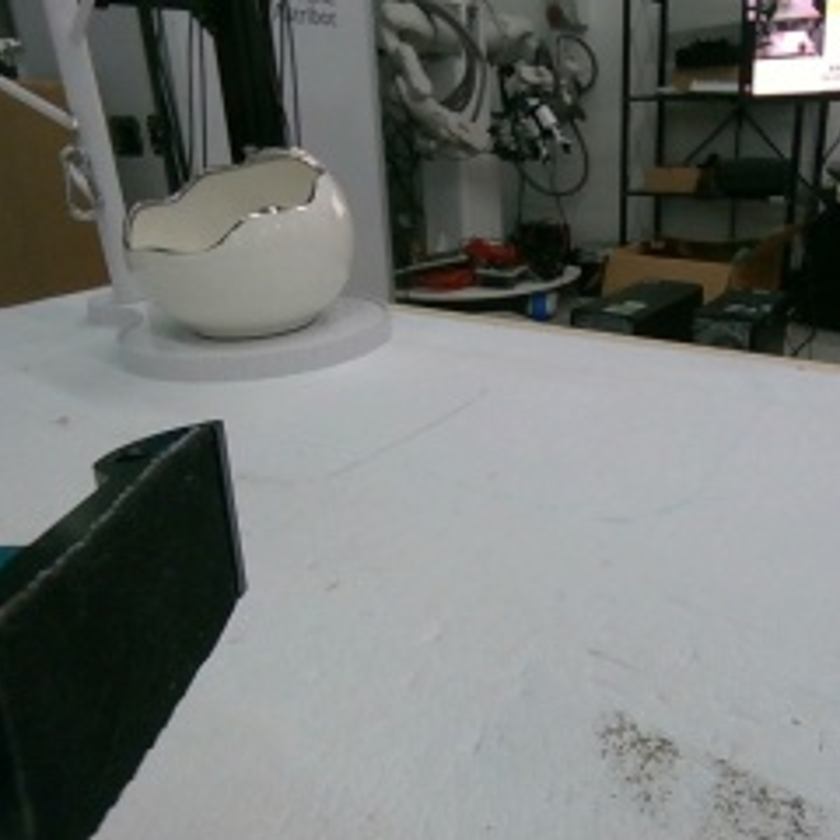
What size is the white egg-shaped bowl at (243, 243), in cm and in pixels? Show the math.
Physical size: about 12.3 cm
Edges: (140, 286), (349, 217)
Size in the image = sqrt((349 - 140)^2 + (286 - 217)^2) = 220 px
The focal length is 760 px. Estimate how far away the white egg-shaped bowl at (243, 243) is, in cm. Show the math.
Distance from the camera = focal length * physical size / size in the image = 760 * 12.3 / 220 = 42.5 cm
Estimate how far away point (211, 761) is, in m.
0.170
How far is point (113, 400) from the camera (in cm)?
39.8
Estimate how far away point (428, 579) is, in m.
0.235
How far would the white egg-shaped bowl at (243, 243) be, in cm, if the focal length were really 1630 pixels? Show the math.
Distance from the camera = focal length * physical size / size in the image = 1630 * 12.3 / 220 = 91.1 cm
